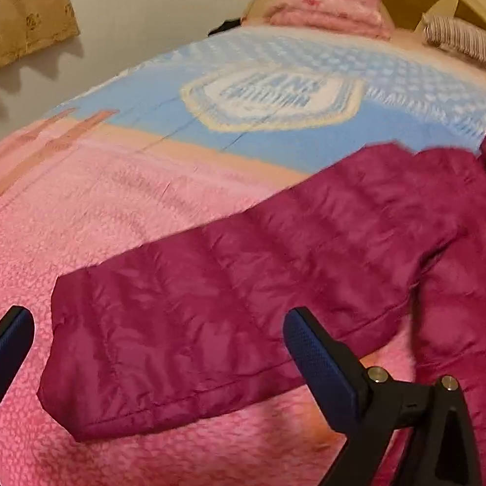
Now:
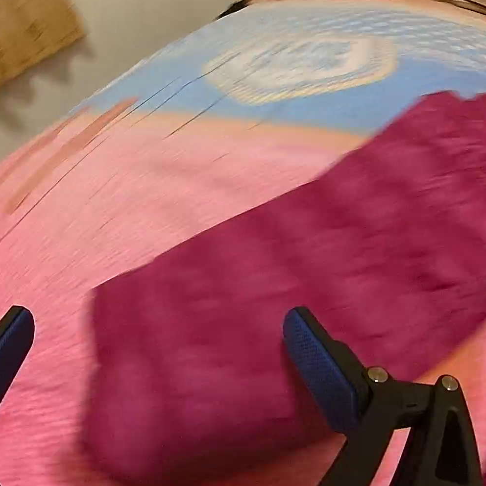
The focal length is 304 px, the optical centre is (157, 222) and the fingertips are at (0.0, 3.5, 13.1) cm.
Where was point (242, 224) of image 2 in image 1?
[185, 239]
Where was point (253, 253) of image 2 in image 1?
[191, 262]
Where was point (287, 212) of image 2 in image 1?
[224, 233]
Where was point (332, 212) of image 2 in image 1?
[261, 238]
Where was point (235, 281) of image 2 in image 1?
[172, 283]
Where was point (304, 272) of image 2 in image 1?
[230, 283]
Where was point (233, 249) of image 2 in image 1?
[175, 258]
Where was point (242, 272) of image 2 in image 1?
[179, 276]
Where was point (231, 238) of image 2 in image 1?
[175, 249]
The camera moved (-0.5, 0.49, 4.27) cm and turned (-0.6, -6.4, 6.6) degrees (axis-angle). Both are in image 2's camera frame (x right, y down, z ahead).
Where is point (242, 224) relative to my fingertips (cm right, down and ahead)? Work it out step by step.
Match in image 1: (185, 239)
Lens distortion: too large to triangulate
Depth by eye ≈ 17.5 cm
Right of the camera = (x - centre x) * depth / focal length = (242 - 157) * 17.5 / 304 = 4.9 cm
Down from the camera = (y - centre y) * depth / focal length = (224 - 222) * 17.5 / 304 = 0.1 cm
From the fingertips = (right, down, depth) - fingertips = (4.9, 0.1, 17.5) - (0.0, 3.5, 13.1) = (4.9, -3.4, 4.4) cm
Is that point where the fingertips would close? no
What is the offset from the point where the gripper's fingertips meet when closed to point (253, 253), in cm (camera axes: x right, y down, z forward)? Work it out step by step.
Match in image 1: (191, 262)
Lens distortion: too large to triangulate
Depth by eye ≈ 15.8 cm
Right of the camera ≈ 5.2 cm
Down from the camera ≈ 1.7 cm
From the fingertips = (right, down, depth) - fingertips = (5.2, 1.7, 15.8) - (0.0, 3.5, 13.1) = (5.2, -1.8, 2.7) cm
Is that point where the fingertips would close? no
